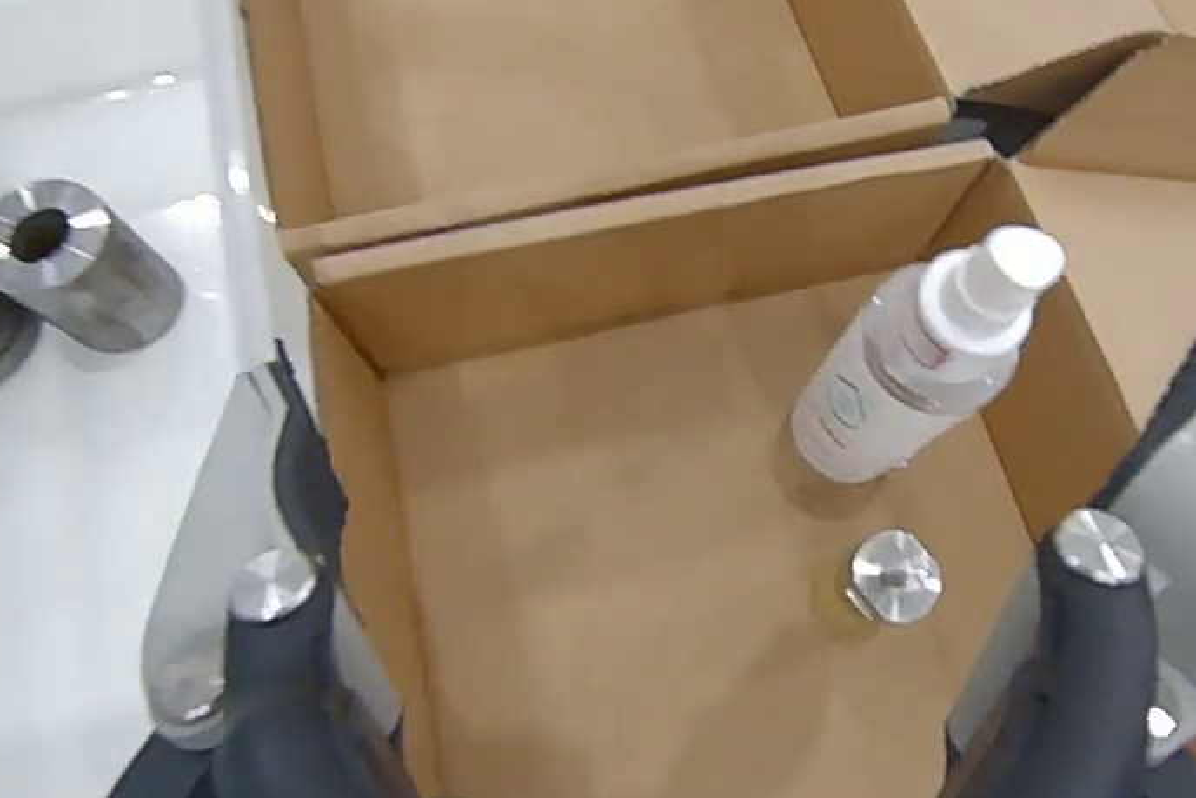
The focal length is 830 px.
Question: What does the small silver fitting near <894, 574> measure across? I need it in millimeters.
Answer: roughly 27 mm

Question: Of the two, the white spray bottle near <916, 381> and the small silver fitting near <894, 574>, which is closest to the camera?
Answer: the white spray bottle

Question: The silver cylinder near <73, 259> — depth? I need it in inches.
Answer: roughly 9.4 in

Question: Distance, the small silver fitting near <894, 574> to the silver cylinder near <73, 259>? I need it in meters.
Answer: roughly 0.254 m

